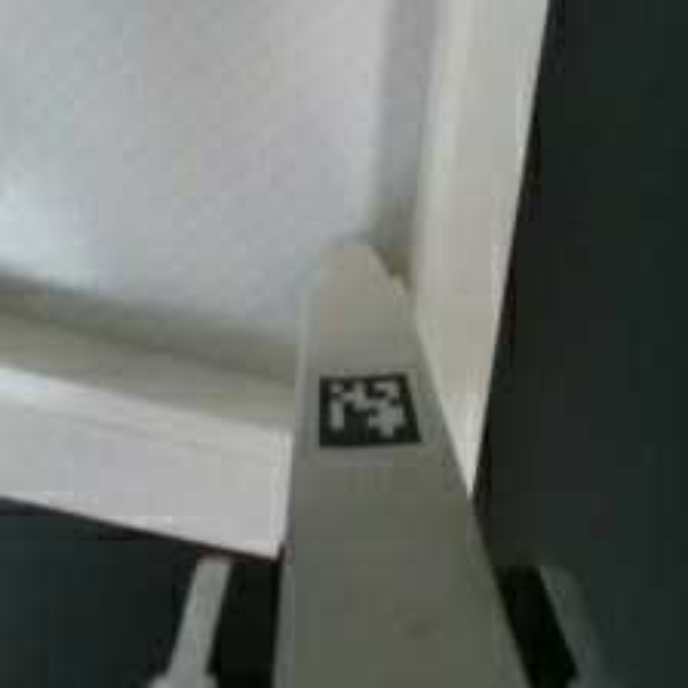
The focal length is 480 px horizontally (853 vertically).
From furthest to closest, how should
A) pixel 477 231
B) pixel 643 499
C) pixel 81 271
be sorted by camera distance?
pixel 643 499 → pixel 81 271 → pixel 477 231

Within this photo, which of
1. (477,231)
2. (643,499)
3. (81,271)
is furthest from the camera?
(643,499)

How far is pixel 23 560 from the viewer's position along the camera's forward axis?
0.668 ft

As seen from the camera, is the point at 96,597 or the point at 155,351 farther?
the point at 96,597

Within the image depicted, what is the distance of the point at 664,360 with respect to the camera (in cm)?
19.7

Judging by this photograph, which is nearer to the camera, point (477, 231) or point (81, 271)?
point (477, 231)

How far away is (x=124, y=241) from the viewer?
0.180m

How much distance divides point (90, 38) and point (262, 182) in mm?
64

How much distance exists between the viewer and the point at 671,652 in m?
0.224

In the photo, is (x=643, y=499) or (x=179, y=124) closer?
(x=179, y=124)

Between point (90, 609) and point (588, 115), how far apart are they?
0.754 ft

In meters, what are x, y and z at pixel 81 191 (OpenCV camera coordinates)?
(-0.097, -0.030, 0.177)

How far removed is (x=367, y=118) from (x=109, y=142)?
0.092 metres

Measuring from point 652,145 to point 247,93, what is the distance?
0.490 feet

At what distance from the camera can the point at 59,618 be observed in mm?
210

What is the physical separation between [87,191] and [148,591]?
0.318ft

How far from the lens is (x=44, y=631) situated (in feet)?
0.691

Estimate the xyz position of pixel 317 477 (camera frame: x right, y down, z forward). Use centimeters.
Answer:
(-0.5, 1.3, 8.2)

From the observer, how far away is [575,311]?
7.54 inches

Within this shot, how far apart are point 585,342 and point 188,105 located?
16.0cm

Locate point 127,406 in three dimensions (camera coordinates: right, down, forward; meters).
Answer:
(-0.076, 0.013, 0.167)

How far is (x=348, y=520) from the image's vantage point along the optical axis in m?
0.075

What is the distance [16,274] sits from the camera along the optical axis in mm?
181
